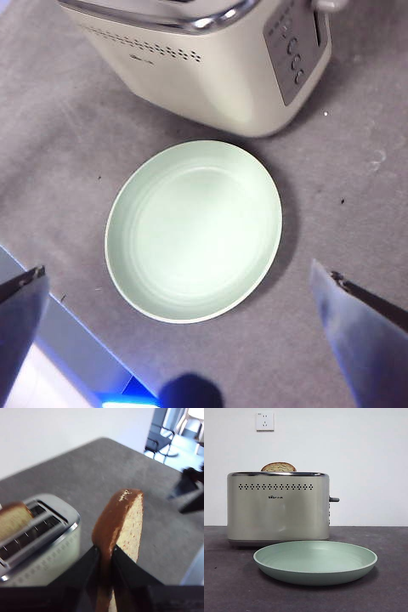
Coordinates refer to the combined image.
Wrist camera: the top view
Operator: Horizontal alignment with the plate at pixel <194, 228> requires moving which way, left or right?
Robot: Right!
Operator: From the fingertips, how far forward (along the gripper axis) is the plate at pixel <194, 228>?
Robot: The plate at pixel <194, 228> is 10 inches ahead.
